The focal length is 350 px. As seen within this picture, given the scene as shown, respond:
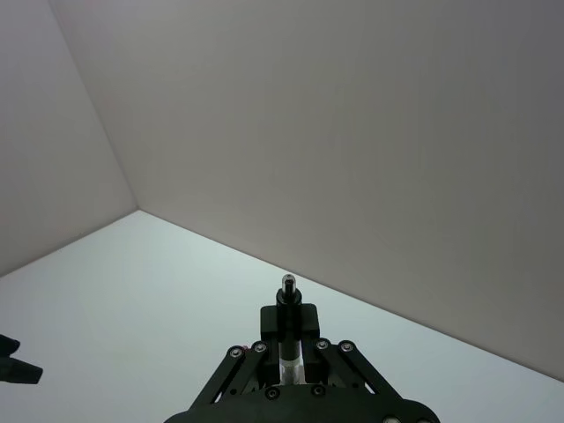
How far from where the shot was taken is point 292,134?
1.432ft

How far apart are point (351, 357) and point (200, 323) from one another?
425mm

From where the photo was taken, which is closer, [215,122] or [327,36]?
[327,36]

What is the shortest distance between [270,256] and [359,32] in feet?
1.315

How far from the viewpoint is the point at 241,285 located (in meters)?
0.590

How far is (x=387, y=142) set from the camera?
0.347 m

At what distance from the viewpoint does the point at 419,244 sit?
1.246ft

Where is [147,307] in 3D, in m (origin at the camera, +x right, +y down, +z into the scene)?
(-0.228, 0.166, 0.595)

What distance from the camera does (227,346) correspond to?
47.8 cm

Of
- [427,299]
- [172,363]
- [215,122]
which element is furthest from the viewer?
[215,122]

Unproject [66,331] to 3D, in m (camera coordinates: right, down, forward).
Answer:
(-0.369, 0.207, 0.593)

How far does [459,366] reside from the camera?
37.5cm

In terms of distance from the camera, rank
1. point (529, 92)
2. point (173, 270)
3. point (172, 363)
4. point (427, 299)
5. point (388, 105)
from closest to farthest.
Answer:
point (529, 92) → point (388, 105) → point (427, 299) → point (172, 363) → point (173, 270)

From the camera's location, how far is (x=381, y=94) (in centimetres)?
32.7

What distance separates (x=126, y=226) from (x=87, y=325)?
31.8cm

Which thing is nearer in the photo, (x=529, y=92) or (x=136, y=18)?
(x=529, y=92)

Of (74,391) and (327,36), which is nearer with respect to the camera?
(327,36)

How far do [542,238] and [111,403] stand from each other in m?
0.517

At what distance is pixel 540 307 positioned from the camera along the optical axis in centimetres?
31.7

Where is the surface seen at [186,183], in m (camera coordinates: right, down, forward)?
(-0.192, -0.058, 0.712)

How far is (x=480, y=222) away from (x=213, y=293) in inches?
16.65

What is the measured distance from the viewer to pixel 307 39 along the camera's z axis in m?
0.354

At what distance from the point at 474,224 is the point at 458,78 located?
0.439ft
